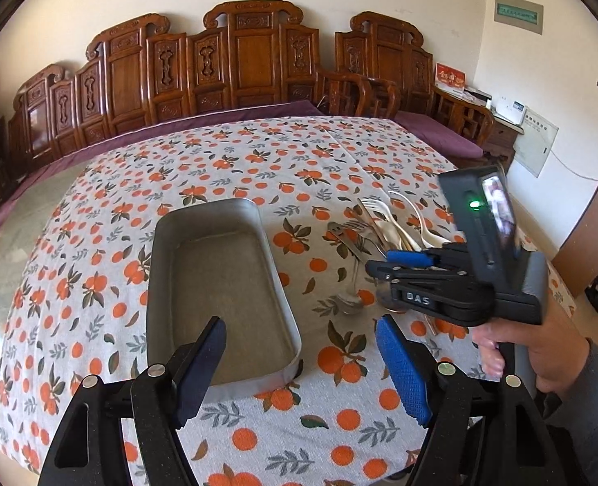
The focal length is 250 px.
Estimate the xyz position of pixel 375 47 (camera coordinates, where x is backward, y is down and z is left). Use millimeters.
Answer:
(-1103, -1166, -443)

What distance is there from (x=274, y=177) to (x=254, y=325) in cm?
27.5

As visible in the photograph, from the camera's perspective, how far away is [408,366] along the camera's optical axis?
7.6cm

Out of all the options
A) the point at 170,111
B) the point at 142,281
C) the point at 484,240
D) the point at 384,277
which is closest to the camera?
the point at 484,240

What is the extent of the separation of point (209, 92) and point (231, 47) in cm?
27.5

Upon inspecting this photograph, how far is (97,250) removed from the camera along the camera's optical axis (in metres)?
0.293

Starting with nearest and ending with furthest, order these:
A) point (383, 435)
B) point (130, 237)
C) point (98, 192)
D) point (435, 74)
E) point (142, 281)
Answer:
1. point (383, 435)
2. point (142, 281)
3. point (130, 237)
4. point (98, 192)
5. point (435, 74)

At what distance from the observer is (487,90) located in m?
1.283

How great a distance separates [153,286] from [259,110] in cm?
111.6

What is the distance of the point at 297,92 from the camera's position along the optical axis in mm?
1190

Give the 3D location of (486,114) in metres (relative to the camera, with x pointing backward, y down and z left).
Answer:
(-0.927, -0.702, -0.990)

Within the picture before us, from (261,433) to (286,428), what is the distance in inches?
0.86

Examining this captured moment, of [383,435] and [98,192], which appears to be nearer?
[383,435]

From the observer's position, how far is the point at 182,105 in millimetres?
1066

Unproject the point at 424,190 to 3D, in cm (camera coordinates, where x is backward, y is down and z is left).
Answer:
(-43.7, -10.4, -24.3)

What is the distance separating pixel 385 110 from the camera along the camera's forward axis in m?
0.846

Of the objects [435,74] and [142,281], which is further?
[435,74]

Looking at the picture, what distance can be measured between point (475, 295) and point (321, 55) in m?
1.477

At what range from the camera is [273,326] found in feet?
0.774

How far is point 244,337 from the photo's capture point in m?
0.226

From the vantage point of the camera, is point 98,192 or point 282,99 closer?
point 98,192

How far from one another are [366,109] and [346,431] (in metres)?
0.927

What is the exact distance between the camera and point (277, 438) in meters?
0.159
